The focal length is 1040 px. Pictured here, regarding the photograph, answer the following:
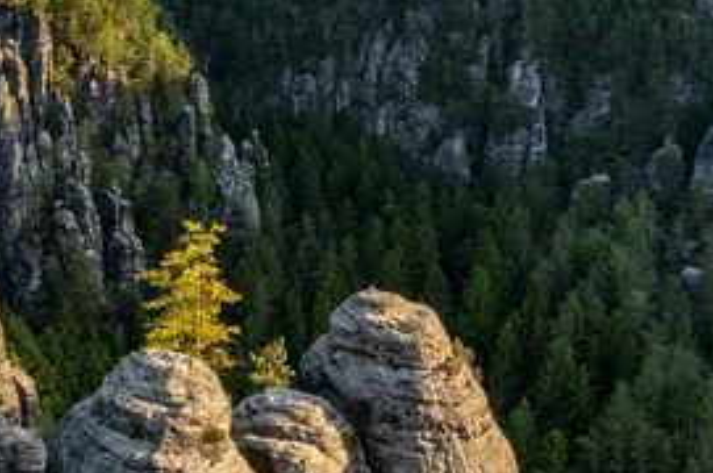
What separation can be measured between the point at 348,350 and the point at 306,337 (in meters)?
49.8

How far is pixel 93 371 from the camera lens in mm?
64887

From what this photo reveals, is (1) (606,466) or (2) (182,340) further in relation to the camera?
(1) (606,466)

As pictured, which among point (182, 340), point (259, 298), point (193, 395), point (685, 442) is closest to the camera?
point (193, 395)

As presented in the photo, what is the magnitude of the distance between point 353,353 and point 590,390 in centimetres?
4729

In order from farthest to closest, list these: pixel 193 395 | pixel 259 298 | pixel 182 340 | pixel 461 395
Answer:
1. pixel 259 298
2. pixel 182 340
3. pixel 461 395
4. pixel 193 395

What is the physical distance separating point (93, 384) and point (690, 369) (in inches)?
1428

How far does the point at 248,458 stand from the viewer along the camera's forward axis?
790 inches

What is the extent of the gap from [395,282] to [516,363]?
13454 mm

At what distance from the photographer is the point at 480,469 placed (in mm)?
22139

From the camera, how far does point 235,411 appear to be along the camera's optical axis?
2125cm

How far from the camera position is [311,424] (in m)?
20.9

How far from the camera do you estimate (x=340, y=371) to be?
74.0 ft

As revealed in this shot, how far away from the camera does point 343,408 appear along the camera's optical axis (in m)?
22.3

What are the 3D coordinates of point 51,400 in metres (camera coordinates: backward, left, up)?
(-58.99, 17.70, -9.54)

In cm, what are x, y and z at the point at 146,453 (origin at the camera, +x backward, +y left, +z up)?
(-1790, 368, -378)

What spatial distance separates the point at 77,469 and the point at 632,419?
45.3m

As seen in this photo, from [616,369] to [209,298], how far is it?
37.8 meters

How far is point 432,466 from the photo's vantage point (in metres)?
21.7

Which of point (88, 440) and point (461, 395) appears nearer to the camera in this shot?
point (88, 440)

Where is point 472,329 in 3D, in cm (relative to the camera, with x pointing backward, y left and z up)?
(-7635, -824, -674)

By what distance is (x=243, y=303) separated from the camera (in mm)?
77028

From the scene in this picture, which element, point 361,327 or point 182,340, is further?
point 182,340
